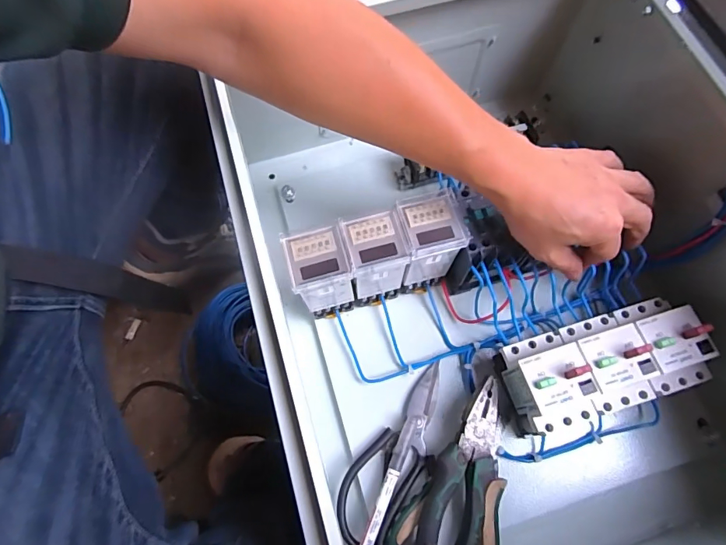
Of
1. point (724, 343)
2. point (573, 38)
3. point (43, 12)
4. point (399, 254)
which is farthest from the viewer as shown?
point (573, 38)

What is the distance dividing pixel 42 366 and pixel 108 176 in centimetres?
17.1

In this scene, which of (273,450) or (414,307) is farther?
(273,450)

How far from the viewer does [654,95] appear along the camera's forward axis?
0.53 meters

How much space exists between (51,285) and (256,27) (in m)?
0.28

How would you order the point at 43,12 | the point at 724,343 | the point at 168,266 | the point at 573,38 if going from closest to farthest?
the point at 43,12 → the point at 724,343 → the point at 573,38 → the point at 168,266

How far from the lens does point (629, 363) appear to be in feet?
1.21

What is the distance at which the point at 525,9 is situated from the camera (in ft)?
1.47

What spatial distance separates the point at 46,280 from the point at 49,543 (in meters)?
0.20

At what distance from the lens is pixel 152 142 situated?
0.40 meters

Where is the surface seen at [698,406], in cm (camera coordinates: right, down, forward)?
(32.9, 13.1, 42.6)

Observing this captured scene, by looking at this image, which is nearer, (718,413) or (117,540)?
(117,540)

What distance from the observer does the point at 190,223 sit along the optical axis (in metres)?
0.60

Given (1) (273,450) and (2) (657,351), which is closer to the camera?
(2) (657,351)

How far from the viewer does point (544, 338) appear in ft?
1.31

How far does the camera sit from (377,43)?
274 mm

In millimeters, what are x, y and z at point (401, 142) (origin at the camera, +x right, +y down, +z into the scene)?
(27, -92, 309)

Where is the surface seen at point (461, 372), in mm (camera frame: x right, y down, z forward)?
(99, 101, 440)

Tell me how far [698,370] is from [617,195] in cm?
18.6

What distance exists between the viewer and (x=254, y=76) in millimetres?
274

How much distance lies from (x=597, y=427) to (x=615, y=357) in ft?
0.30

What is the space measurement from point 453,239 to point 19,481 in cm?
35.7

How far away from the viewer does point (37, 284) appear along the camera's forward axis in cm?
36.5
